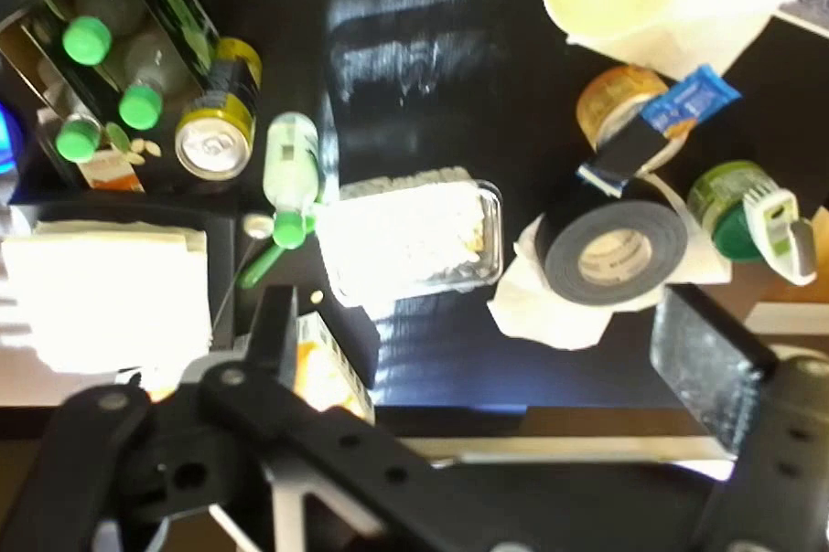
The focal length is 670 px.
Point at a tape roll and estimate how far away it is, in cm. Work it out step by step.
Position in the image: (612, 239)
Opposite edges: (534, 240), (687, 244)
Span in pixels = sqrt((687 - 534)**2 + (244 - 240)**2) = 153 px
Real span ~ 15.9 cm
Distance = focal length * real span / span in pixels = 670 * 15.9 / 153 = 69.6 cm
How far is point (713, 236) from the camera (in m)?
0.696
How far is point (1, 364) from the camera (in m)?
0.879
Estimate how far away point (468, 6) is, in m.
0.599
